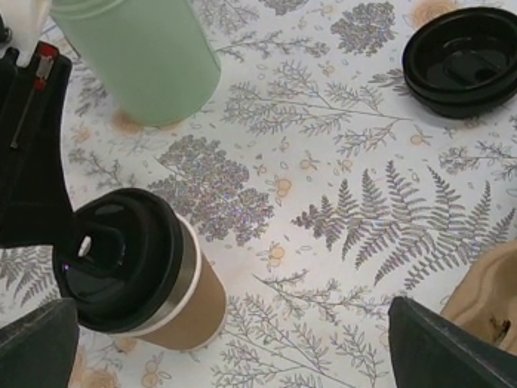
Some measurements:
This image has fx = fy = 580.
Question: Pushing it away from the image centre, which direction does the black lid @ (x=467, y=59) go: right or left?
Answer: Right

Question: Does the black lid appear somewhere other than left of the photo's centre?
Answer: Yes

